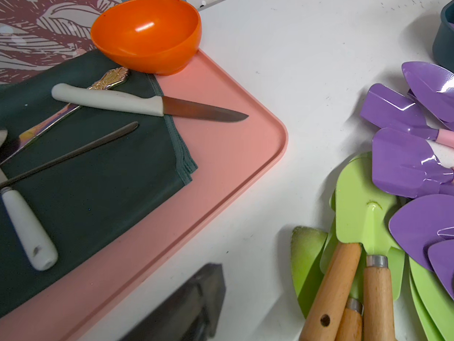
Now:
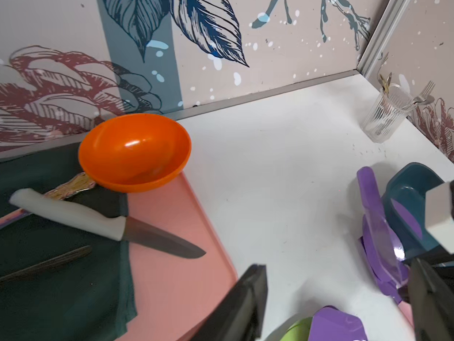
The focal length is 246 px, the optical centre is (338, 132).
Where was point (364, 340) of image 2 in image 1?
[434, 156]
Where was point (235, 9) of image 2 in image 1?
out of view
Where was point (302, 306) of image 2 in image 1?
[360, 145]
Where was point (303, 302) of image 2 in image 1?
[360, 142]
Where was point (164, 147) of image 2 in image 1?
[177, 30]
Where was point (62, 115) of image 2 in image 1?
[76, 29]
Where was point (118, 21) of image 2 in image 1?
out of view
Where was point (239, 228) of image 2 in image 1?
[276, 92]
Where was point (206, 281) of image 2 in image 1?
[255, 137]
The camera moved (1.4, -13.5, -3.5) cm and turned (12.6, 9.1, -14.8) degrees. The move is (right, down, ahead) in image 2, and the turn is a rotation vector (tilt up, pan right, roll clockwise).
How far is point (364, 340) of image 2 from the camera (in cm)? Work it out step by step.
Same point in image 1: (434, 156)
Lens distortion: small, but non-square pixels can throw off triangulation
Depth ≈ 31.0 cm
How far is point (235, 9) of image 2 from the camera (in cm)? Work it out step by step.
Same point in image 1: out of view, so can't triangulate
Depth ≈ 45.0 cm
